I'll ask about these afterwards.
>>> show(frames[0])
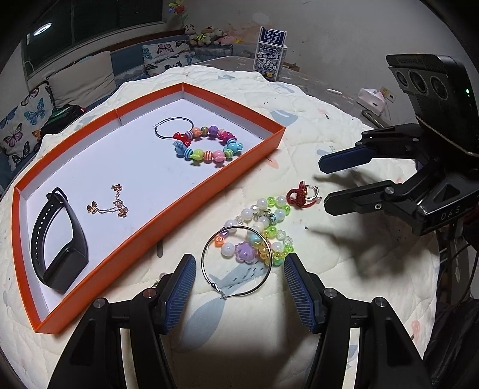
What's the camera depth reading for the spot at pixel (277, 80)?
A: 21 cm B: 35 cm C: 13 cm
B
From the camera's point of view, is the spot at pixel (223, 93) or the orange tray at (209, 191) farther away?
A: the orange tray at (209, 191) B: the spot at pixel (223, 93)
B
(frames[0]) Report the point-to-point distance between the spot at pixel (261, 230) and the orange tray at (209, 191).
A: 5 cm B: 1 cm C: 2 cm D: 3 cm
A
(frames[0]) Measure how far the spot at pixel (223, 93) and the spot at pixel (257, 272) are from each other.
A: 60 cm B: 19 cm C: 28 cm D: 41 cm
C
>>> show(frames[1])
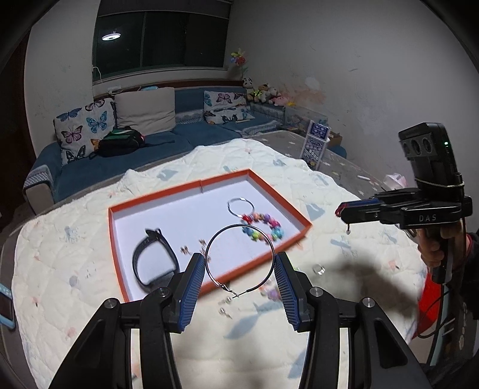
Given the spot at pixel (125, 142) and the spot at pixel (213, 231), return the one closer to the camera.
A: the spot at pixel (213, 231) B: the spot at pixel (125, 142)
A
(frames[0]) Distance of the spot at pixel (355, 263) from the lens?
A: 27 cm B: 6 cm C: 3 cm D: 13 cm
D
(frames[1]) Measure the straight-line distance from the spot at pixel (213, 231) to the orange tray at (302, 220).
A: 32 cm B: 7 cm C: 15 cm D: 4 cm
C
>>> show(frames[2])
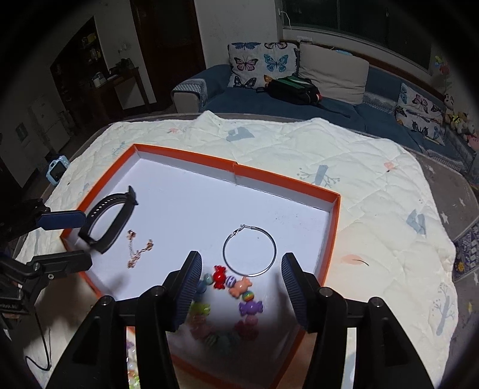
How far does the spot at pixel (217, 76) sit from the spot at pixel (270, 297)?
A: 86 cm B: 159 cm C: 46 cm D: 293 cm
B
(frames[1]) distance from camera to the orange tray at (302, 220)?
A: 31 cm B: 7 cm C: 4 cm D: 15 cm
A
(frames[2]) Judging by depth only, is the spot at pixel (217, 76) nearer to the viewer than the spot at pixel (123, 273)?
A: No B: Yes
A
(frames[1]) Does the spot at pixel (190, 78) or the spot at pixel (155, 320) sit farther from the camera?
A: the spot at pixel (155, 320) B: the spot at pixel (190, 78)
B
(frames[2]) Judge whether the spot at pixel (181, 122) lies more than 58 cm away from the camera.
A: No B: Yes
A
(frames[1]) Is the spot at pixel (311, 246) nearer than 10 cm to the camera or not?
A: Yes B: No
B
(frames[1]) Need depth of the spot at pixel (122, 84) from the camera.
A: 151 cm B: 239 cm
A
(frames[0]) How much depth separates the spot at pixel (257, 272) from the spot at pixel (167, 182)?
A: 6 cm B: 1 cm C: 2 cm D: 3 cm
D
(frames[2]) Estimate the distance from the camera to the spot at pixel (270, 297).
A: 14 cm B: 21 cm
A
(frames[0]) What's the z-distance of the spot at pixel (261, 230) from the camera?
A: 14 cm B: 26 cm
A
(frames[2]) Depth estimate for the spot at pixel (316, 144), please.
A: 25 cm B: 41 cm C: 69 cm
A
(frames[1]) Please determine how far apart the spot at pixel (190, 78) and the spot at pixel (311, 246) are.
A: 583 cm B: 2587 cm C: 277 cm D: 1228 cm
C
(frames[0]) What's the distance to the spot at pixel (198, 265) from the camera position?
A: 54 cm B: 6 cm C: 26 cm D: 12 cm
D
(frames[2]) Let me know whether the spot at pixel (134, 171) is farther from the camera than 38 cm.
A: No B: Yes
A
